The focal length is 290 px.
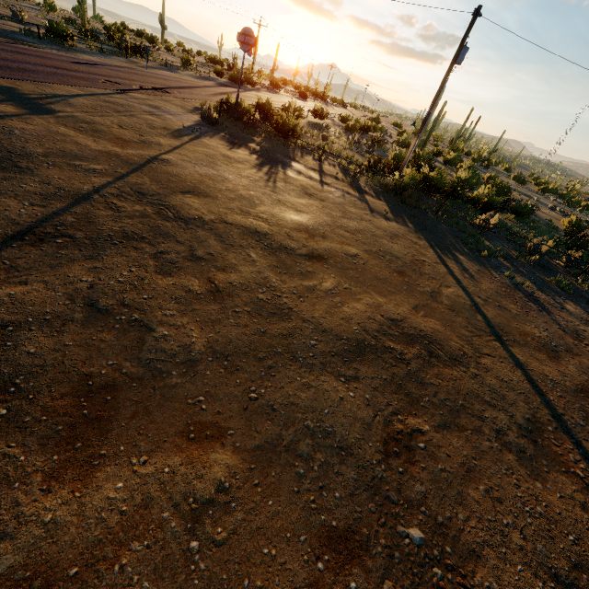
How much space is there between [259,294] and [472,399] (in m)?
4.50

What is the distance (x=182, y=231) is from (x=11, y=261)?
10.1 feet

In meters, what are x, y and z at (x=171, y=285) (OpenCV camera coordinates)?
(-2.28, -0.16, 5.46)

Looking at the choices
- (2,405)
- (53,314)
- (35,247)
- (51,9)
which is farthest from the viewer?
(51,9)

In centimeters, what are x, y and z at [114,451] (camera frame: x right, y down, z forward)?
(-197, 172, 323)

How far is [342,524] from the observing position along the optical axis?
10.8ft

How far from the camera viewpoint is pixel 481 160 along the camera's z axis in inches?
2849

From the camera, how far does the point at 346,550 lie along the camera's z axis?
313 cm

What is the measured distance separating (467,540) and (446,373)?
2.87 m

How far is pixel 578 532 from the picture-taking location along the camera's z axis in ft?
13.3

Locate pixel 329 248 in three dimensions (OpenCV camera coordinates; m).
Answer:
(1.01, -1.33, 8.61)

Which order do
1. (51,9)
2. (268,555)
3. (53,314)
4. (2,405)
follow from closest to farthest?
(268,555), (2,405), (53,314), (51,9)

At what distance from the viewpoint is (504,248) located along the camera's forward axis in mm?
15141

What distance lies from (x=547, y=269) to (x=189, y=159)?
1723 cm

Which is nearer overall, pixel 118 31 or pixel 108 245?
pixel 108 245

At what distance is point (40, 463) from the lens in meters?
2.95

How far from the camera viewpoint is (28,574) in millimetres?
2373

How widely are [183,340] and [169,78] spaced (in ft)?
98.4

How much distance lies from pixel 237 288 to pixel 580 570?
636 cm

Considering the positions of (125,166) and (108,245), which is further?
(125,166)

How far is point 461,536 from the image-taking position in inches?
141

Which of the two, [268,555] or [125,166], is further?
[125,166]

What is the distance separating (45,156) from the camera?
7703mm
